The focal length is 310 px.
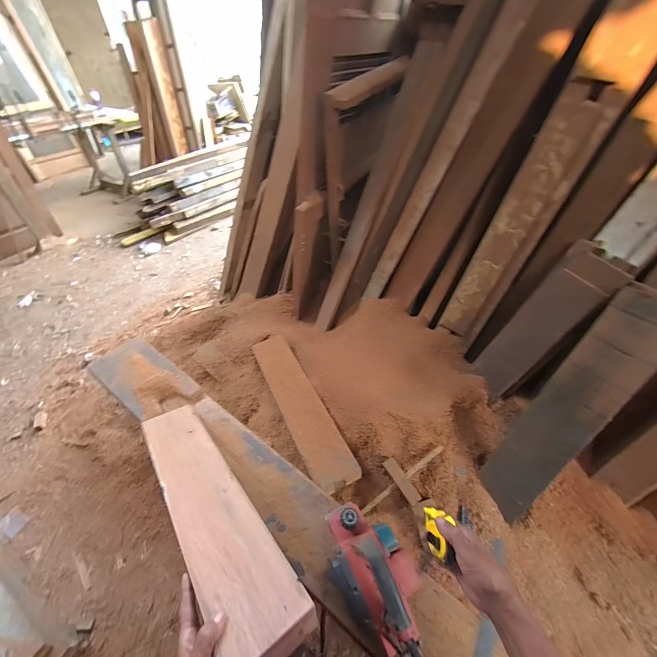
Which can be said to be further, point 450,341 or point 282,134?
point 282,134

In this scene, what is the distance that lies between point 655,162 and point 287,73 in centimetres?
128.0

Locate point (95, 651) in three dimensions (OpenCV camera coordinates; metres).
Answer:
(-0.780, 1.085, 1.055)

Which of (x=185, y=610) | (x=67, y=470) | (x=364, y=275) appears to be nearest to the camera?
(x=185, y=610)

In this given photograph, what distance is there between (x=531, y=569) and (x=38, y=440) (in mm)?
2178

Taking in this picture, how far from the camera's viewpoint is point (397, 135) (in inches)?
39.75

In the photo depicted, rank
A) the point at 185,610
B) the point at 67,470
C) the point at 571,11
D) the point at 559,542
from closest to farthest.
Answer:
the point at 185,610
the point at 571,11
the point at 559,542
the point at 67,470

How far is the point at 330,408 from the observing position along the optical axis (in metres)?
1.077

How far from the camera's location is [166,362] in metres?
1.076

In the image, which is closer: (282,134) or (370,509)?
(370,509)

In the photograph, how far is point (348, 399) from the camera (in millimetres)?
1067

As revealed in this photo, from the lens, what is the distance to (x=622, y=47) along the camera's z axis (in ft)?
2.151

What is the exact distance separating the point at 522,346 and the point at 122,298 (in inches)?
105.98

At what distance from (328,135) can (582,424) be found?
1.122m

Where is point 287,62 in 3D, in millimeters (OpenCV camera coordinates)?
(-171, -1098, 1298)

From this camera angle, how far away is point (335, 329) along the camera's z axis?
1399mm

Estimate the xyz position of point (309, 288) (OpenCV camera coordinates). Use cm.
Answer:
(-8.9, -18.5, 147.1)

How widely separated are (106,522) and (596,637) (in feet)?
5.559

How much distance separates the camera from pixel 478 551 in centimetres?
47.3

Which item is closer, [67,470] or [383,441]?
[383,441]

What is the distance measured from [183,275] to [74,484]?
1702 mm

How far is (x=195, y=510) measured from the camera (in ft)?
1.958

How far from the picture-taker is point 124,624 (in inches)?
44.00
